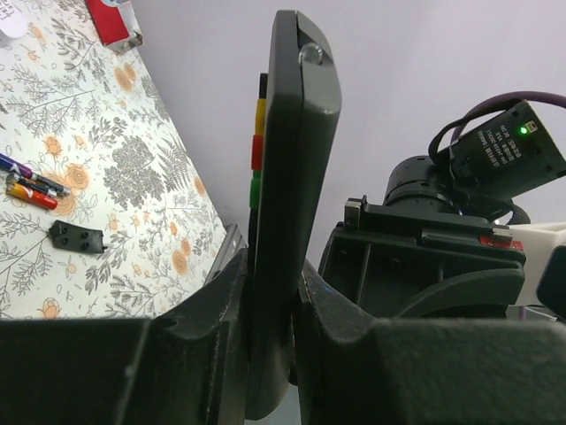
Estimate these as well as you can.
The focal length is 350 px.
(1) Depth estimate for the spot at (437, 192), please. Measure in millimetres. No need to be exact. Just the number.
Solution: 233
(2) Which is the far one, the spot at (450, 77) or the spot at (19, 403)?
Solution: spot at (450, 77)
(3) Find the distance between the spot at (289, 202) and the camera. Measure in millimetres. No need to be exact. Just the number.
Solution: 69
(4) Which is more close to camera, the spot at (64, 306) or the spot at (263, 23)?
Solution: spot at (64, 306)
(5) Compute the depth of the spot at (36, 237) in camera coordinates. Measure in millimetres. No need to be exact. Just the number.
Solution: 307
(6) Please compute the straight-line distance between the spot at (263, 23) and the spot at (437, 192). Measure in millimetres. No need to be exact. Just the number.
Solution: 555
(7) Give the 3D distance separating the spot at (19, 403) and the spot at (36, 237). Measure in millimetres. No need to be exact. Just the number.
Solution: 338
